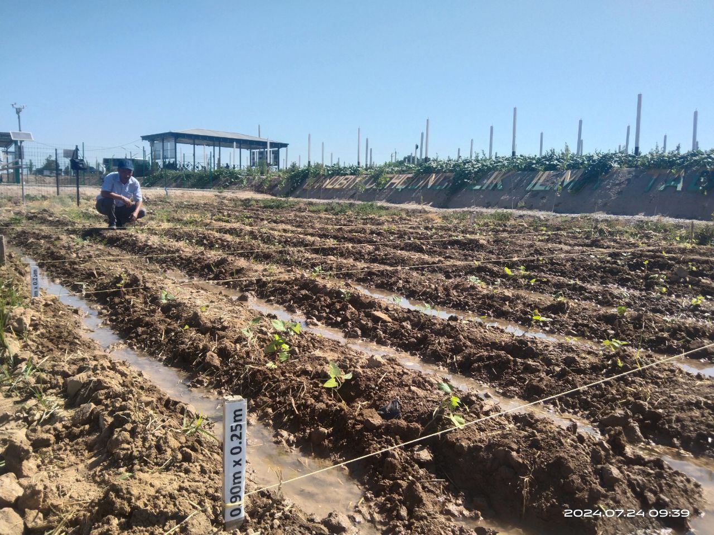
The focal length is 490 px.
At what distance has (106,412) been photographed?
3039 millimetres

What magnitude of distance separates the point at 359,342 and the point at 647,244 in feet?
29.2

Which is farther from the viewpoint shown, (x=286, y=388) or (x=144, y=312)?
(x=144, y=312)

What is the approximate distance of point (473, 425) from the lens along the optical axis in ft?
10.7

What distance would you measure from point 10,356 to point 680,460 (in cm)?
485

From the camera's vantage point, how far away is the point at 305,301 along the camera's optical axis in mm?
6574

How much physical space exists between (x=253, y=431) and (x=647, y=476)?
8.10ft

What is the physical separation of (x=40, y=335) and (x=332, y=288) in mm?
3341

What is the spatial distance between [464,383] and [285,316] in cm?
256

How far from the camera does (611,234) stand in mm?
13188

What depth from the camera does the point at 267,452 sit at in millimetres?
3191

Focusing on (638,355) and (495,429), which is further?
(638,355)

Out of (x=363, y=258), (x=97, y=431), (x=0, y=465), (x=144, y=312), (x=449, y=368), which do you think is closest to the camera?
(x=0, y=465)

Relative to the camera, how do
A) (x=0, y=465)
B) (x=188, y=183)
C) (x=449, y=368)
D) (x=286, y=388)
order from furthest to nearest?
(x=188, y=183)
(x=449, y=368)
(x=286, y=388)
(x=0, y=465)

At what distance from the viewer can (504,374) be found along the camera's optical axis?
4.43m

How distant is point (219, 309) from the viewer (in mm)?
5715

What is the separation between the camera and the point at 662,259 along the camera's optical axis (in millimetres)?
9266

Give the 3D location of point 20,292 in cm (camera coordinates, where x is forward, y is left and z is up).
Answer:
(577, 395, -29)

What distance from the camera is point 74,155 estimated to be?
18578 millimetres

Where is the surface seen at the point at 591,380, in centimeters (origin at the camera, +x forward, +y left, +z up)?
(419, -199, -97)

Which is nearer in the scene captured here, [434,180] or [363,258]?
[363,258]

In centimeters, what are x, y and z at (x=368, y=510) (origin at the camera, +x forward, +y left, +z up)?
(266, -6, -132)

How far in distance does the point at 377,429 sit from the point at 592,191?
21.3m
